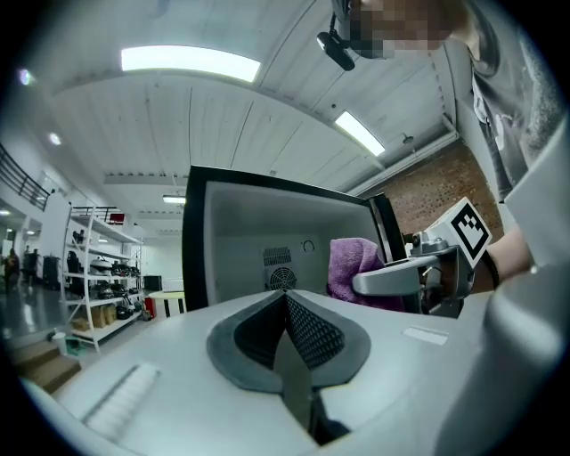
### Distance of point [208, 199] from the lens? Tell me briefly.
The depth of point [208, 199] is 13.6 cm.

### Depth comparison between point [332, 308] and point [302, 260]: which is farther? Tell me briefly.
Between point [302, 260] and point [332, 308], the one that lies farther from the camera is point [302, 260].

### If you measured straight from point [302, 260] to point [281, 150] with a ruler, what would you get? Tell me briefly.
Measured in 3D, the distance from point [302, 260] to point [281, 150] is 213.9 cm.

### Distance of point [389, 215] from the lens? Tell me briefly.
Point [389, 215] has a depth from the camera of 29.2 cm.

